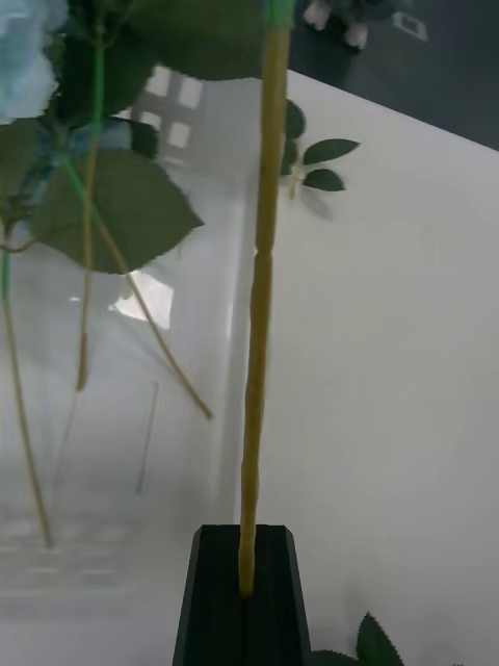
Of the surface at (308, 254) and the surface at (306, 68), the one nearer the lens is the surface at (308, 254).
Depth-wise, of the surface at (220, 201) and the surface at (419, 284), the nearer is the surface at (220, 201).
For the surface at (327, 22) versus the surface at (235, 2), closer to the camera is the surface at (235, 2).
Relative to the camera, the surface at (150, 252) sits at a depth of 305 millimeters.
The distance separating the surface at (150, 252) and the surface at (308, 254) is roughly 161 millimeters.
